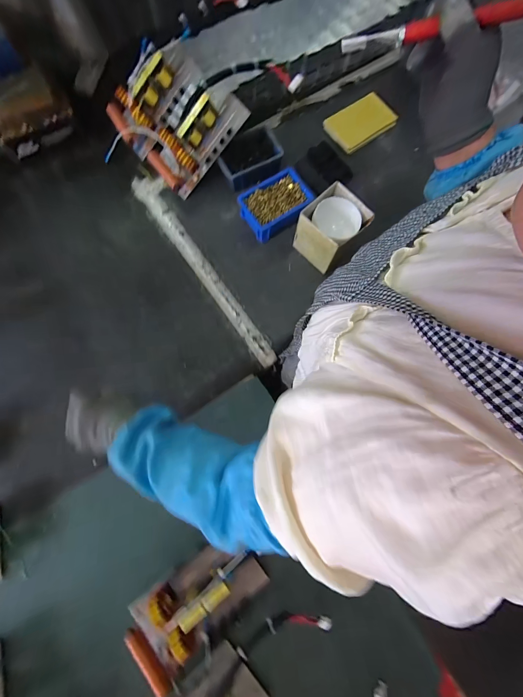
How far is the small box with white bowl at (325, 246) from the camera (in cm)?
55.0
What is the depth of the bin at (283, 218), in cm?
58.5
